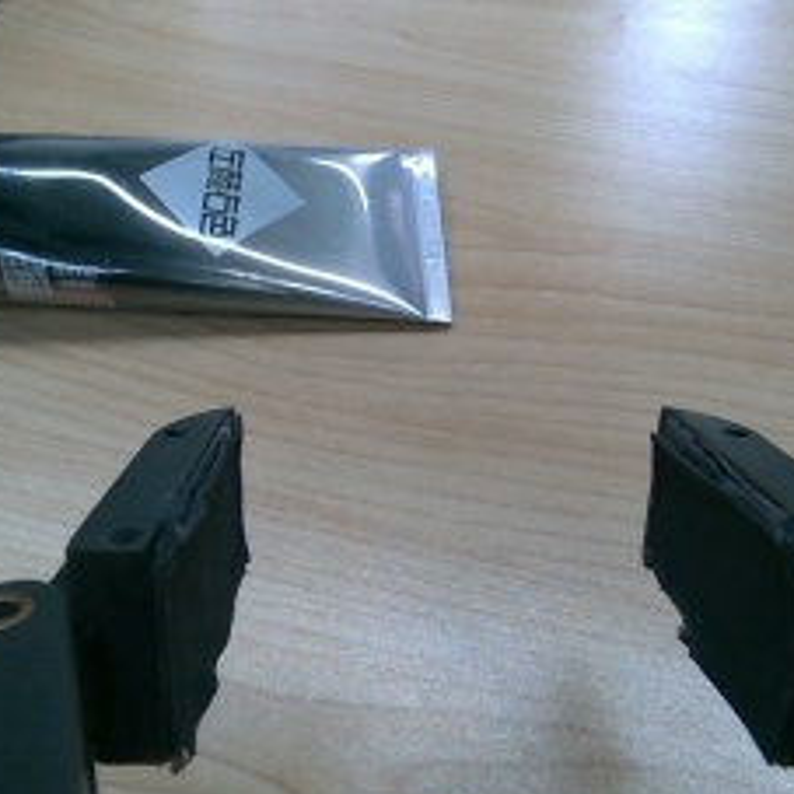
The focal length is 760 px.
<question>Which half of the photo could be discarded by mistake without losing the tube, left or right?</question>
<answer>right</answer>
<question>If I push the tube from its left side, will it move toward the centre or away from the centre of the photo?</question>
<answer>toward the centre</answer>
